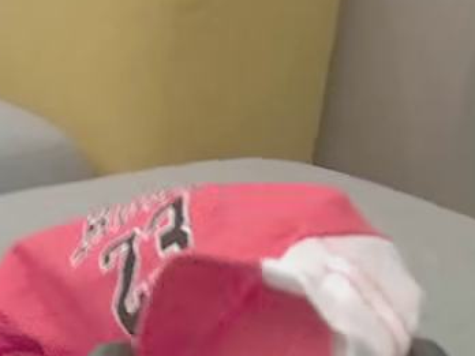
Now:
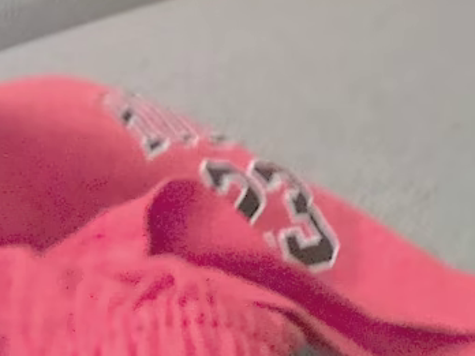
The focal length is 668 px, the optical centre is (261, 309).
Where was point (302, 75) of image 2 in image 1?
hidden
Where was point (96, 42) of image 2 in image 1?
out of view
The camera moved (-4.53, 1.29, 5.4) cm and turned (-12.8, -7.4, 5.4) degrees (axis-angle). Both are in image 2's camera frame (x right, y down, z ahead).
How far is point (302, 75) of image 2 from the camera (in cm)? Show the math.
Same point in image 1: hidden, so can't triangulate
Estimated depth ≈ 29.2 cm
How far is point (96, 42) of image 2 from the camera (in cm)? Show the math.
Same point in image 1: out of view, so can't triangulate
Estimated depth ≈ 34.3 cm
